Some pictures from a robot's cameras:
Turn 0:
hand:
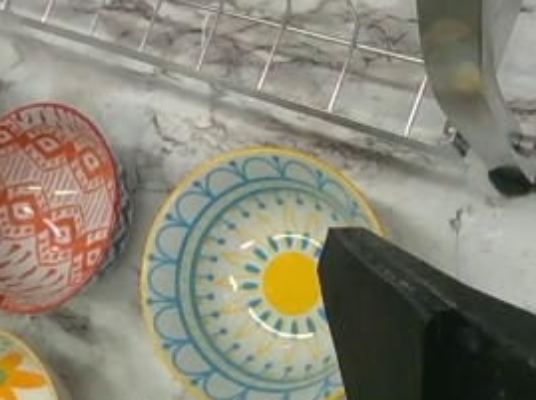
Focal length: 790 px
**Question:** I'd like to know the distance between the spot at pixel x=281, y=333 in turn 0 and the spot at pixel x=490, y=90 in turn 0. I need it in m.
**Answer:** They're about 0.186 m apart.

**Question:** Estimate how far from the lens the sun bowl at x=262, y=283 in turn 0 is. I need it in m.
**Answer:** 0.414 m.

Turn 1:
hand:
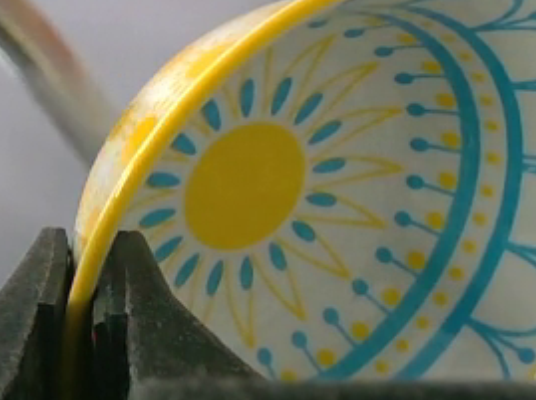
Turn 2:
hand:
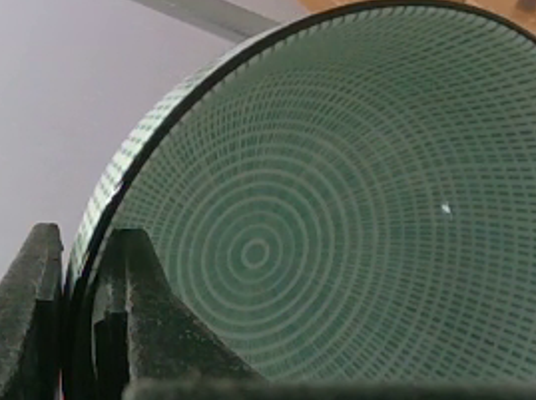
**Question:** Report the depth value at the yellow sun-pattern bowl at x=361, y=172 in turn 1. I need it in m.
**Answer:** The camera is 0.189 m from the yellow sun-pattern bowl at x=361, y=172 in turn 1.

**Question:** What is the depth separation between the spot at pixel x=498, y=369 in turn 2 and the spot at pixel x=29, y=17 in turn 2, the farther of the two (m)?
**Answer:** The gap is 0.479 m.

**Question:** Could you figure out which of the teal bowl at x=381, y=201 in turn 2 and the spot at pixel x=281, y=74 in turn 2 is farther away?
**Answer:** It would be the teal bowl at x=381, y=201 in turn 2.

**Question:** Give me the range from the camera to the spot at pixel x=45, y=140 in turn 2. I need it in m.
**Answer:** The camera is 0.665 m from the spot at pixel x=45, y=140 in turn 2.

